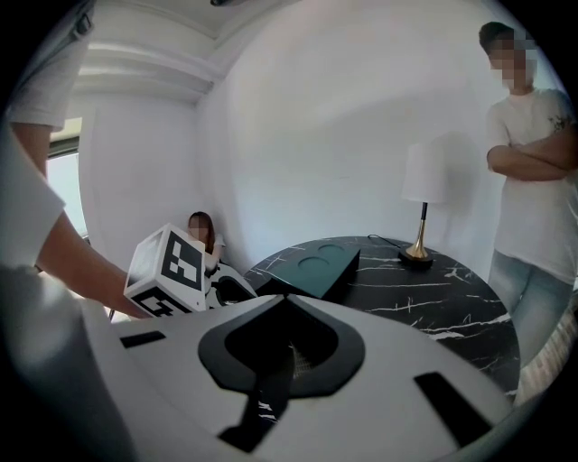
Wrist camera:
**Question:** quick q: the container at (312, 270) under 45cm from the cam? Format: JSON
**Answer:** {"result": true}

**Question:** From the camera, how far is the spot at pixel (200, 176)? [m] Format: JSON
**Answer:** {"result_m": 1.215}

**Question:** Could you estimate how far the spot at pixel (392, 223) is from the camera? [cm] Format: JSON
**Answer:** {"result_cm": 55.7}

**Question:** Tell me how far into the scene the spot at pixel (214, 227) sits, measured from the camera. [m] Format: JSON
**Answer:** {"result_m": 1.345}

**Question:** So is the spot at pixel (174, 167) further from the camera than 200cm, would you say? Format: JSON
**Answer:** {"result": false}

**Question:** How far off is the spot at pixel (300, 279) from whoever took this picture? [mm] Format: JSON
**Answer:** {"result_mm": 284}

